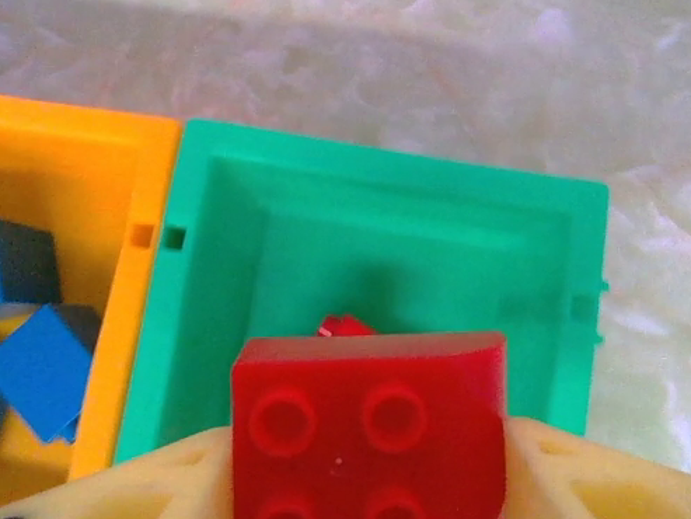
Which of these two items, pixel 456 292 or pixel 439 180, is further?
pixel 456 292

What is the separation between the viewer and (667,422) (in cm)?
21.2

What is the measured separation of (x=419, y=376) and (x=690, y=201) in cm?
19.5

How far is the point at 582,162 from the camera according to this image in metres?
0.224

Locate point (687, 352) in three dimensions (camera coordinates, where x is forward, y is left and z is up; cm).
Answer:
(21.4, -13.6, -3.7)

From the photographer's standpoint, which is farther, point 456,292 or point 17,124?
point 456,292

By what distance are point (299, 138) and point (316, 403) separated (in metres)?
0.090

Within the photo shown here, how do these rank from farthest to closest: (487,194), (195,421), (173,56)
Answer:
(173,56) > (195,421) > (487,194)

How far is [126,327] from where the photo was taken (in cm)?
15.1

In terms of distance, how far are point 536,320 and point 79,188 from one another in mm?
189

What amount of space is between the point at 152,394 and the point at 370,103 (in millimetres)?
148

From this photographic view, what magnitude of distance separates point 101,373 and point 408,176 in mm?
99

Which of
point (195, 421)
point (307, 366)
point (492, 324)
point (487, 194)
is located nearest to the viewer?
point (307, 366)

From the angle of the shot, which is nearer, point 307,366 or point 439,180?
point 307,366

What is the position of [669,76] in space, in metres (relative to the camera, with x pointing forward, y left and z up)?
(0.225, -0.138, 0.078)

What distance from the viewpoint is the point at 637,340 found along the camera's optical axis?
21.6cm

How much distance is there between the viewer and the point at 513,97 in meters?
0.229

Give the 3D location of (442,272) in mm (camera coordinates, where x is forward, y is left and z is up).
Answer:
(219, -39, -5)

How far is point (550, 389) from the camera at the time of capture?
0.474 ft

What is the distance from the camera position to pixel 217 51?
9.45 inches

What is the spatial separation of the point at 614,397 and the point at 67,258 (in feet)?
0.757

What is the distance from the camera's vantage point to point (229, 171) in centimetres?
16.5

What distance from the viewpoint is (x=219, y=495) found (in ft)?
0.256
